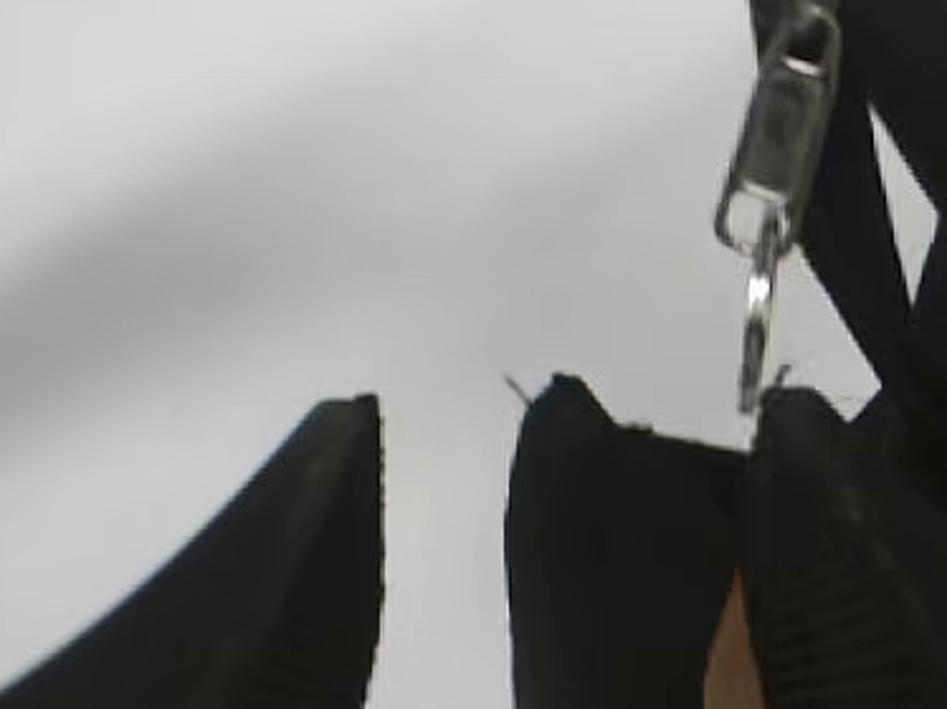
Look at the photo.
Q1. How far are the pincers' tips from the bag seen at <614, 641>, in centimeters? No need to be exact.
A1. Roughly 7cm.

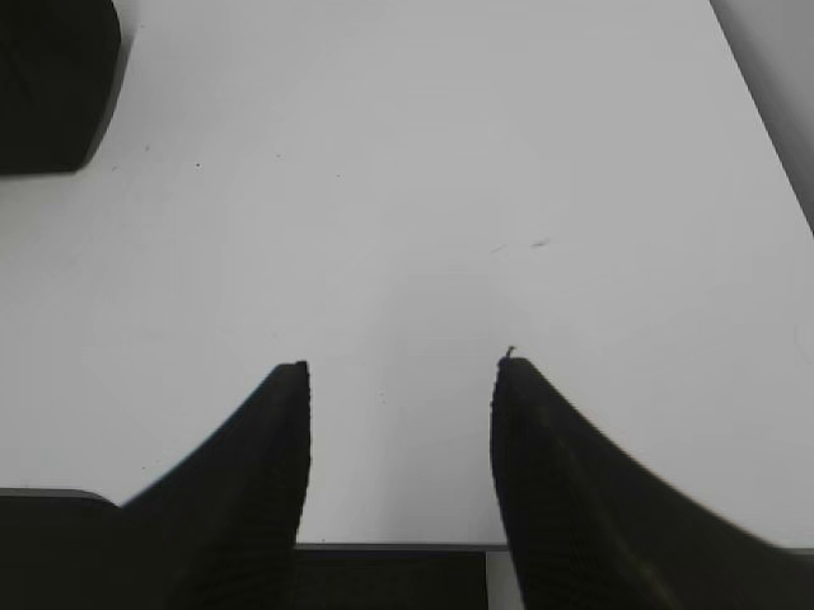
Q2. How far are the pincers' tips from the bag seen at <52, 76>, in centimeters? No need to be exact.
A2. Roughly 38cm.

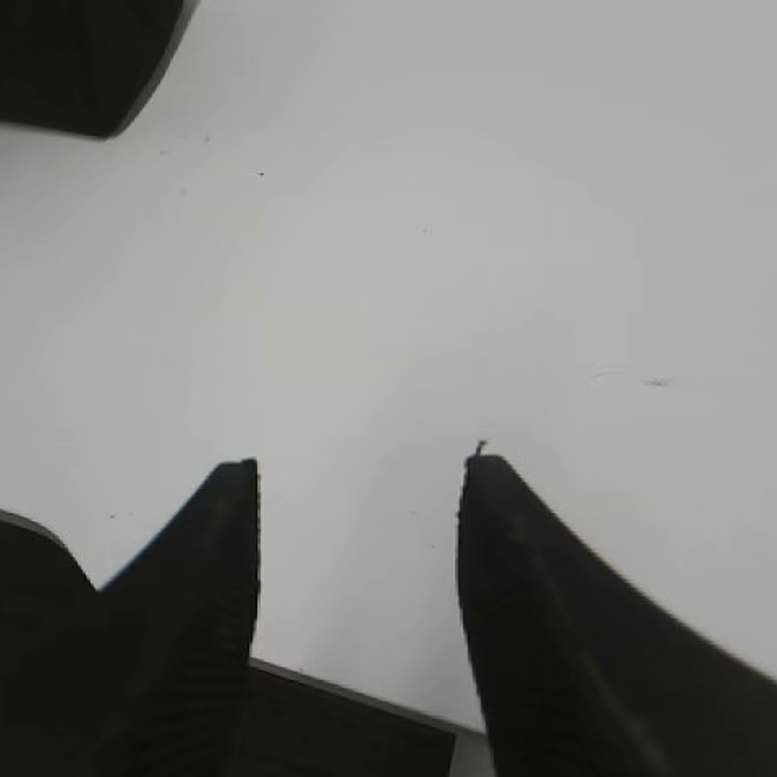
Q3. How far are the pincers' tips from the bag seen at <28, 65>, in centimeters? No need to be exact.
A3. Roughly 39cm.

